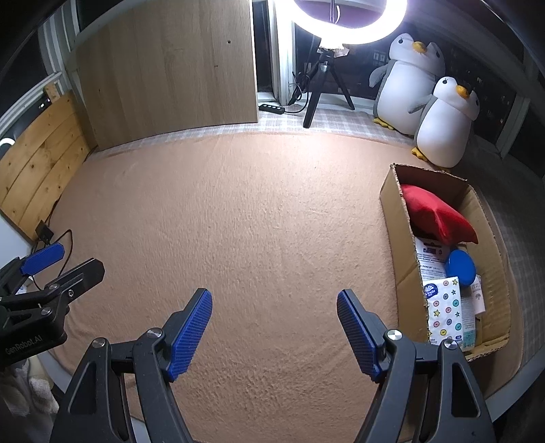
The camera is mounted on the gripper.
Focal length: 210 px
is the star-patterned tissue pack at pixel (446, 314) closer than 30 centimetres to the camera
yes
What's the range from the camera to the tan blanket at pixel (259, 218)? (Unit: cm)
about 29.4 centimetres
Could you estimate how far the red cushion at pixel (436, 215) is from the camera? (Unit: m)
about 0.190 metres
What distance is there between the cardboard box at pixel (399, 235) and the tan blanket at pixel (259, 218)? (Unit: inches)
about 7.4 inches
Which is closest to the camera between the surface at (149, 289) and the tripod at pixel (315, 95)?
the surface at (149, 289)
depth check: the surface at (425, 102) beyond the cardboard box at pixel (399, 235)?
yes
